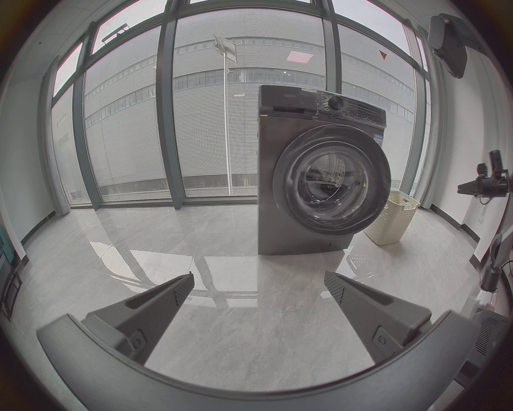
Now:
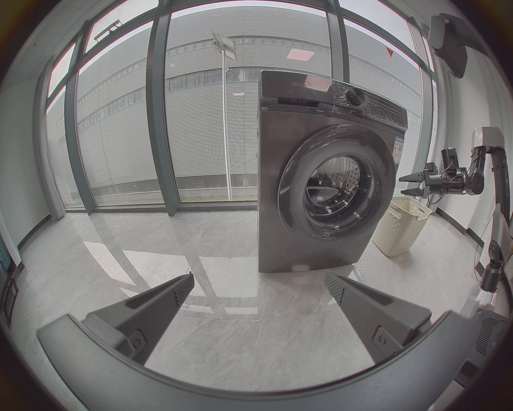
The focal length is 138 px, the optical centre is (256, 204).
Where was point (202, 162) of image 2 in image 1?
[207, 159]
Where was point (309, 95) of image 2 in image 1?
[298, 104]
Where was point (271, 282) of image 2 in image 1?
[269, 264]
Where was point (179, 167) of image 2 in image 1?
[182, 165]
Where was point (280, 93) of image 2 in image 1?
[274, 103]
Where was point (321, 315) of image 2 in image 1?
[314, 292]
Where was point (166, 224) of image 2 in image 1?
[173, 217]
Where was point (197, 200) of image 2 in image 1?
[201, 194]
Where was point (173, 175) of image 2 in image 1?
[179, 171]
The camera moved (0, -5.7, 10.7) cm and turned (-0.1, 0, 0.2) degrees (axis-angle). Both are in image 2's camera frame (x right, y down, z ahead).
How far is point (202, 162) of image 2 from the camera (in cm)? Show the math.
Same point in image 1: (207, 159)
Lens distortion: small
Without the rotation = (207, 159) rotated by (0.1, 0, -0.2) degrees = (207, 159)
Parallax in x = 207 − 202 = 5 px, too small to triangulate
Depth ≈ 112.2 cm
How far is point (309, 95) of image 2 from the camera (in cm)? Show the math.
Same point in image 1: (298, 104)
Lens distortion: too large to triangulate
Depth ≈ 30.5 cm
